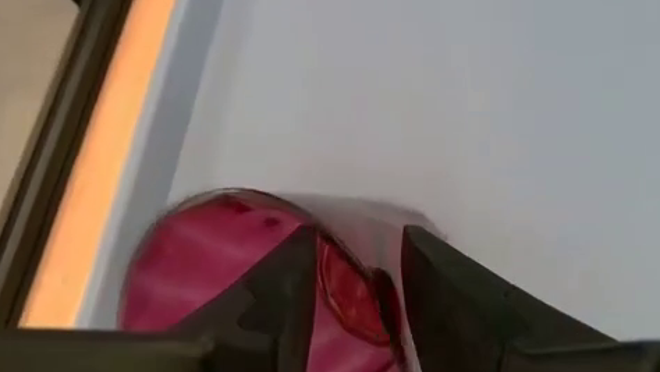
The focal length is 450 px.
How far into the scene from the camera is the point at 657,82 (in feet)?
0.731

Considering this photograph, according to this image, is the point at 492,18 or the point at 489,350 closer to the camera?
the point at 489,350

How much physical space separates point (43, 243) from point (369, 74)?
0.202 metres

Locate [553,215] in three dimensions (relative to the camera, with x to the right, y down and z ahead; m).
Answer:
(0.105, 0.014, 0.216)

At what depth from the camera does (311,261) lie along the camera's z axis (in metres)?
0.089

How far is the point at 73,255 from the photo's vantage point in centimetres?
23.9

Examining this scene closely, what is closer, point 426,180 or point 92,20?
point 426,180

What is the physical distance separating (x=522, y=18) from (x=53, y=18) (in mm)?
1579

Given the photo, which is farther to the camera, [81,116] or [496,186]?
[81,116]

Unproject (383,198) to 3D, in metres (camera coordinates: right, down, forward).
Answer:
(0.027, 0.006, 0.229)

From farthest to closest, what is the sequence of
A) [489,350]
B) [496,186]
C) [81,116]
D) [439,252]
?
[81,116], [496,186], [439,252], [489,350]

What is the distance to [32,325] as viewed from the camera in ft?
0.768

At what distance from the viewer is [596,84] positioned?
0.227 meters

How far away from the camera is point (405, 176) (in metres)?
0.230

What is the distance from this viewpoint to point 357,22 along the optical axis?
0.254m

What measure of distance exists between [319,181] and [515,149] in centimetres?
9.9

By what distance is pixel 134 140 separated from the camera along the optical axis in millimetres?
237

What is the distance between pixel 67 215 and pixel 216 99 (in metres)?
0.105

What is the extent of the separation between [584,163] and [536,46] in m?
0.066

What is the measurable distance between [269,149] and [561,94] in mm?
153

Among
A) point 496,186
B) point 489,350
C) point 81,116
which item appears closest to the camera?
point 489,350

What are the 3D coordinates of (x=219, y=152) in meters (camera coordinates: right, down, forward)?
(-0.062, -0.019, 0.248)

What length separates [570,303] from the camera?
206 mm
